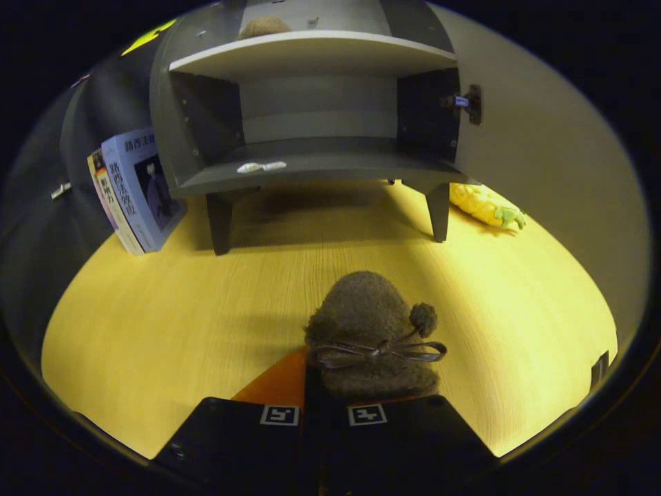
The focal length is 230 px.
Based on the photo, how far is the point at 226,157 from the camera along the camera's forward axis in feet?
1.101

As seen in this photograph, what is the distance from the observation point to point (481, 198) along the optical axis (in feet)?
1.062

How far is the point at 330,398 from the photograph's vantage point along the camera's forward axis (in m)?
0.080

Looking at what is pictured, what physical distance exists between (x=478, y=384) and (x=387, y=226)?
270 mm

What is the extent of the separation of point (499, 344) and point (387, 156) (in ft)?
0.953

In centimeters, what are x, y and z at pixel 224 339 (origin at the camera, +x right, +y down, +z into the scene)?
(-10.0, 9.9, 18.0)

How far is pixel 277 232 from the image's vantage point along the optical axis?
32.6 cm

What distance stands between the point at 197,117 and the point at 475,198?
47.4 centimetres

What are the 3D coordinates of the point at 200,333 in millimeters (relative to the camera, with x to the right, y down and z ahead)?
(-130, 97, 184)

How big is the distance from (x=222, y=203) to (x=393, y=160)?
237 mm

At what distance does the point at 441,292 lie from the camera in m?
0.225

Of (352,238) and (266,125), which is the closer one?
(352,238)

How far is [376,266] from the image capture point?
0.261 m

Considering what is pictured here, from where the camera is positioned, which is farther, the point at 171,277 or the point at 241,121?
the point at 241,121

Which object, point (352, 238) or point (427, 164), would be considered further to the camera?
point (352, 238)

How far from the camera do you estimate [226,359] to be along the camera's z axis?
16.2 centimetres

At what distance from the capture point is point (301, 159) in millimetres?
269
